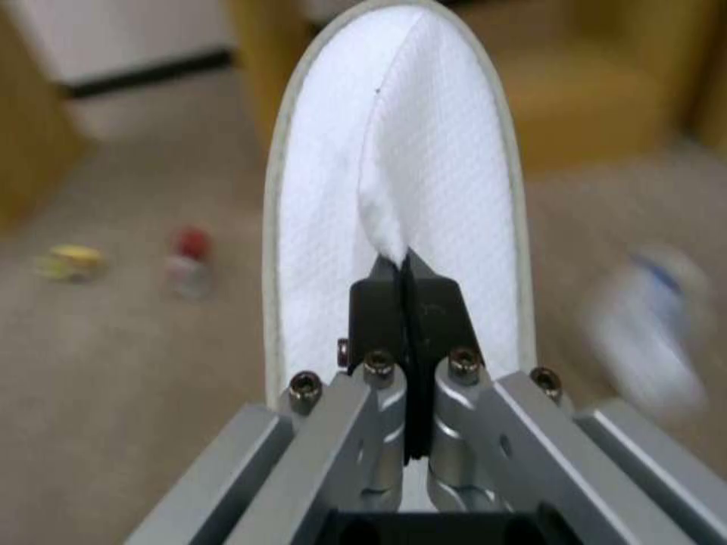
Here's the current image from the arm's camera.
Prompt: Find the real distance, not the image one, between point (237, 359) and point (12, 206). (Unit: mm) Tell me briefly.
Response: 754mm or so.

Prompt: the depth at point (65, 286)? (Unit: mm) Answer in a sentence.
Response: It's roughly 661mm from the lens.

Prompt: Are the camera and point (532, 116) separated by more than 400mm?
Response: yes

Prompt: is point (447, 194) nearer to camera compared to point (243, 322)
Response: yes

